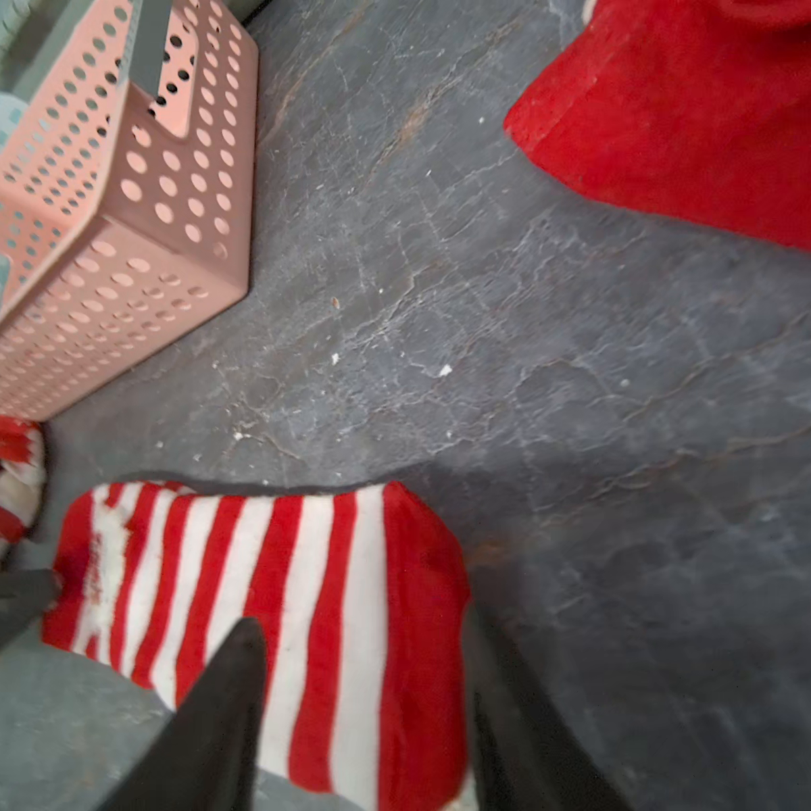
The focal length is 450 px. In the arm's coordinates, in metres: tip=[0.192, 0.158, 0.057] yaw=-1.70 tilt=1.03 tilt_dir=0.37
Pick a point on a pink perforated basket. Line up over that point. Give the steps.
Pink perforated basket: pixel (110, 232)
Spot straight below the gripper: (434, 641)
Gap right in the image ≈ -0.109 m
Gap up in the image ≈ 0.139 m
Image right, in the arm's axes = (cos(yaw), sin(yaw)) = (cos(-1.70), sin(-1.70)) = (-0.129, -0.992)
Image up, in the arm's axes = (-sin(yaw), cos(yaw)) = (0.992, -0.129)
Move = gap right × image right + gap up × image up = -0.109 × (-0.129, -0.992) + 0.139 × (0.992, -0.129) = (0.152, 0.090) m
Goal = tip + move = (0.192, 0.158) + (0.152, 0.090) = (0.344, 0.248) m
Length of the move = √(0.152² + 0.090²) = 0.177 m
Lined up to begin with (within 0.02 m)? 0.177 ≥ 0.02, so no
